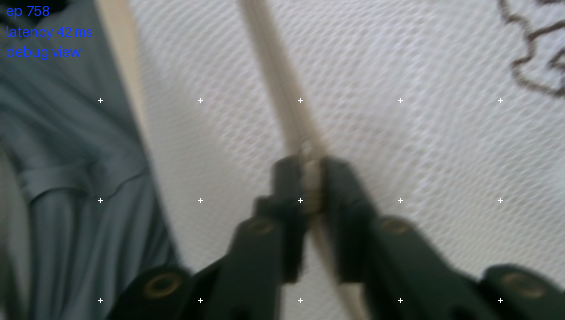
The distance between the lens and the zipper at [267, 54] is 0.104 metres.
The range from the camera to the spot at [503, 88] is 0.119 metres.
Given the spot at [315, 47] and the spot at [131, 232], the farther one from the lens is the spot at [131, 232].
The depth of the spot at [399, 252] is 0.059 metres.
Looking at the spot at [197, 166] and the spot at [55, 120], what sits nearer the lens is the spot at [197, 166].
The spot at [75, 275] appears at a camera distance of 0.208 metres.
